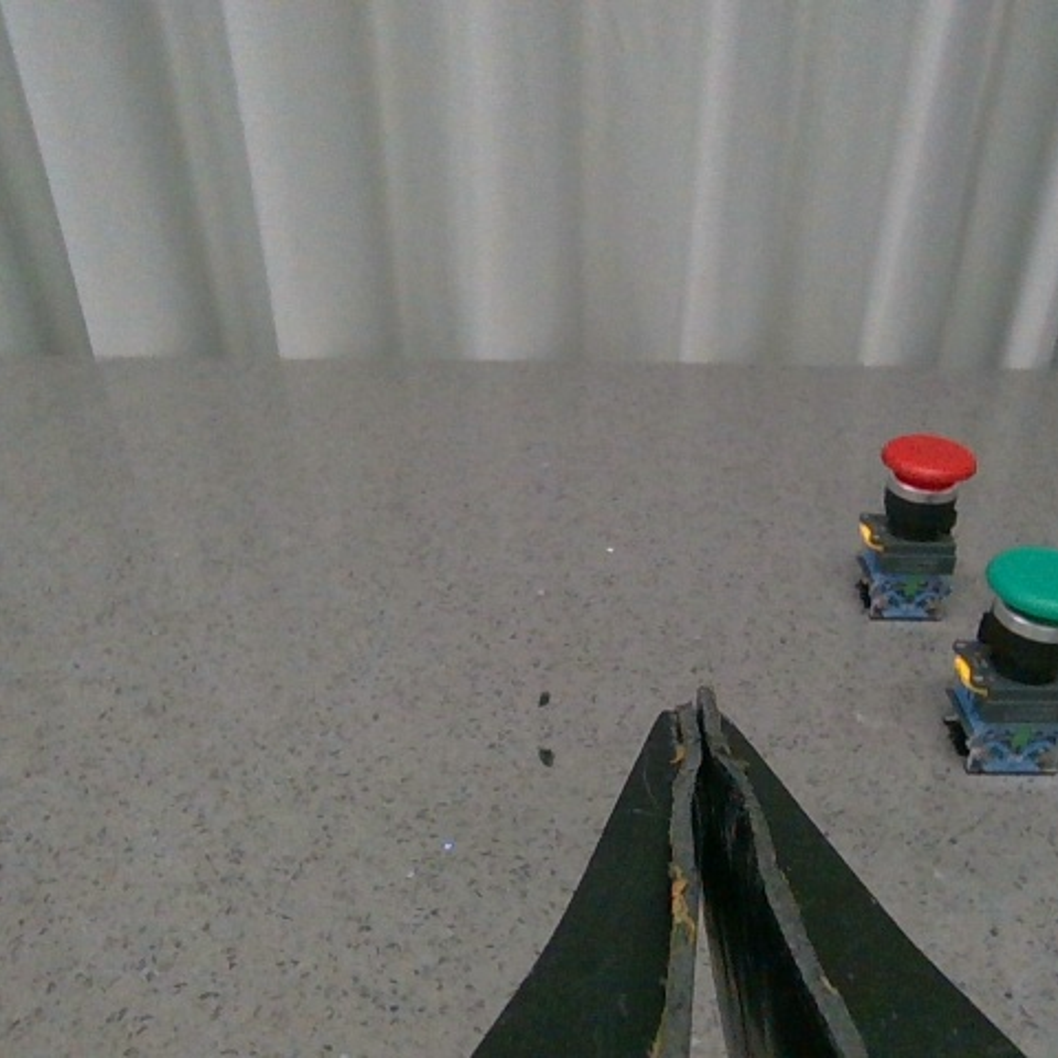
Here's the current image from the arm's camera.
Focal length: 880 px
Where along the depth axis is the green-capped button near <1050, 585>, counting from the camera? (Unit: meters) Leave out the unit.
0.28
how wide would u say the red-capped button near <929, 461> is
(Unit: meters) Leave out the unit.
0.04
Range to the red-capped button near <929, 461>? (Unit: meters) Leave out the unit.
0.36
